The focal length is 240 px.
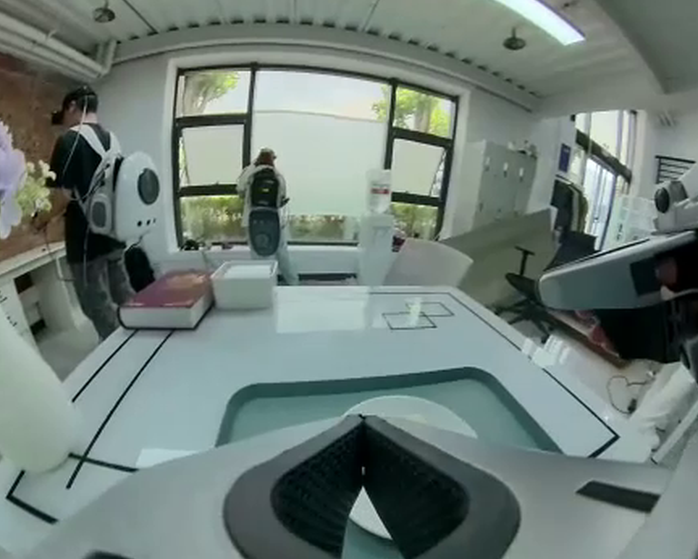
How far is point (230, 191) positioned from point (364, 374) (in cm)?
309.9

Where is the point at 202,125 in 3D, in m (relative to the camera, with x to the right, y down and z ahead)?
(-1.743, -1.851, 2.423)

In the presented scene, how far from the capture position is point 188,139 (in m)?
2.451

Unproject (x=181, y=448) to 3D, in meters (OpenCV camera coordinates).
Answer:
(-0.172, 0.168, 0.187)

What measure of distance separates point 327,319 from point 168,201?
10.081 ft

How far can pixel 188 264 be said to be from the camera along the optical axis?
8.663 ft

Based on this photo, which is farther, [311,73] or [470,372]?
[311,73]

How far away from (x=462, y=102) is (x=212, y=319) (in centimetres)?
374.6

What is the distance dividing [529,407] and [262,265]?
0.577m

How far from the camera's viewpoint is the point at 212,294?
19.15 inches

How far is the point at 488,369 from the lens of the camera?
33.8 cm

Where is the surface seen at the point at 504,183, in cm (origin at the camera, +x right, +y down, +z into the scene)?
(181.7, -116.0, 247.0)

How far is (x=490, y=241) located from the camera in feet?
8.210

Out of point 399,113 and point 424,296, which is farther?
point 399,113

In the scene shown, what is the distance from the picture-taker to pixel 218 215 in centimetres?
284.0

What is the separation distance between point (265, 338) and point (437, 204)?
339.7cm

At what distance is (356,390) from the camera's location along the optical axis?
0.935 feet

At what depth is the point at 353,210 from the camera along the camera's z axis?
3.112 m

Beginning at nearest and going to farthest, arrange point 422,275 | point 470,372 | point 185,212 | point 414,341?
point 470,372, point 414,341, point 422,275, point 185,212

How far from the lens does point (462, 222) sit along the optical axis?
280.2cm

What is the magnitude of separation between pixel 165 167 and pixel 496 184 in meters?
3.810

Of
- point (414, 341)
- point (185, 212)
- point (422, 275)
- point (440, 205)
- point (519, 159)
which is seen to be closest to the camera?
point (414, 341)
